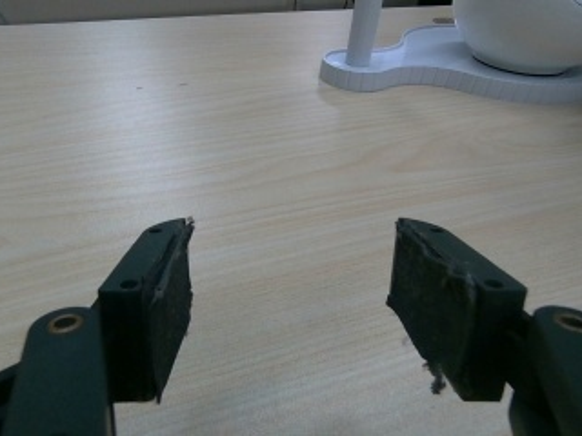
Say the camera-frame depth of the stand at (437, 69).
Roughly 32.8 centimeters from the viewpoint.
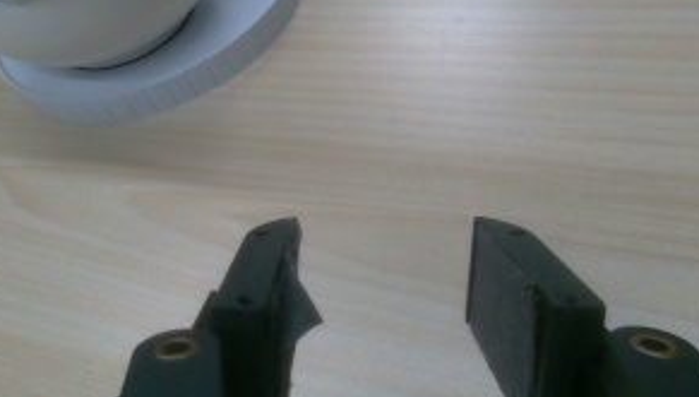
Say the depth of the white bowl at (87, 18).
Roughly 19.9 centimeters from the viewpoint.
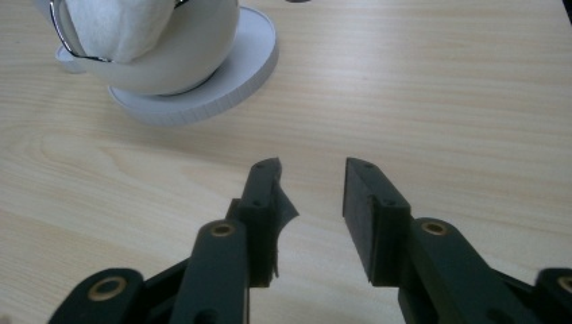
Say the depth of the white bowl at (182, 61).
Roughly 20.3 centimeters from the viewpoint.
